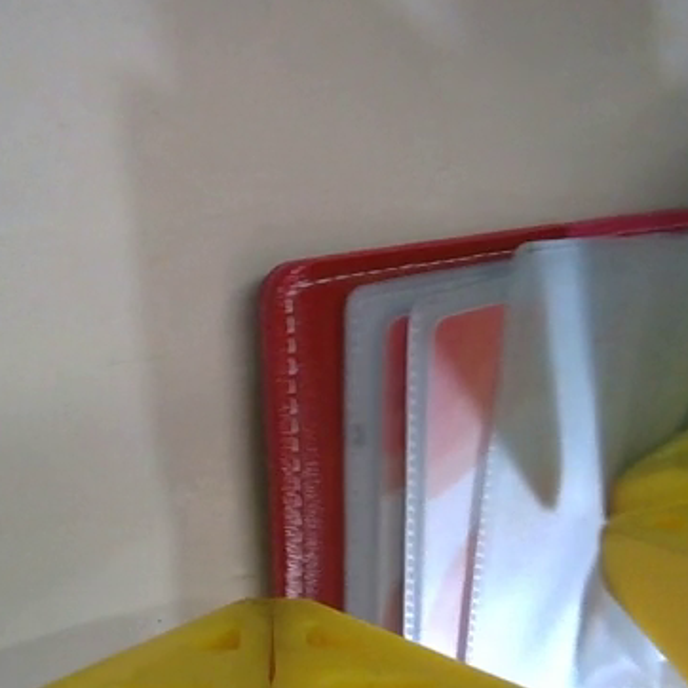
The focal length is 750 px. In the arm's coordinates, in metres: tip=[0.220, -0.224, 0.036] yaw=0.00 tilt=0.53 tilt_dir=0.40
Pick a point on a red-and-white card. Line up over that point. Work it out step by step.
Red-and-white card: pixel (470, 362)
Spot straight below the gripper: (204, 561)
Offset right in the image ≈ 0.043 m
Offset up in the image ≈ 0.027 m
Image right, in the arm's axes = (cos(yaw), sin(yaw)) = (cos(0.00), sin(0.00)) = (1.000, 0.000)
Image up, in the arm's axes = (-sin(yaw), cos(yaw)) = (0.000, 1.000)
Move = offset right * image right + offset up * image up = 0.043 * (1.000, 0.000) + 0.027 * (0.000, 1.000) = (0.043, 0.027) m
Goal = tip + move = (0.220, -0.224) + (0.043, 0.027) = (0.263, -0.197) m
Length of the move = sqrt(0.043^2 + 0.027^2) = 0.051 m
Lined up already (within 0.02 m)? 0.051 >= 0.02, so no
